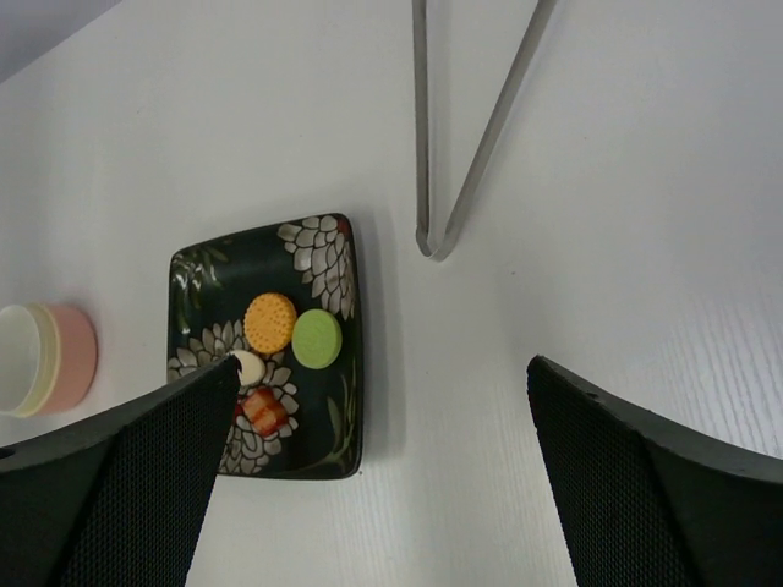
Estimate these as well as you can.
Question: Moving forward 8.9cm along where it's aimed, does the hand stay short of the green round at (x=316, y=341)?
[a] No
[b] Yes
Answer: b

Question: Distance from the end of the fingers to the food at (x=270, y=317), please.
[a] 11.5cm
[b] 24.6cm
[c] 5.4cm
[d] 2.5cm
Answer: b

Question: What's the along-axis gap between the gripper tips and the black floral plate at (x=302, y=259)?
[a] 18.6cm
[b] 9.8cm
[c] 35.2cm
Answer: a

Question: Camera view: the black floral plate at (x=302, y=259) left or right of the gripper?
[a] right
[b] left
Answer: b

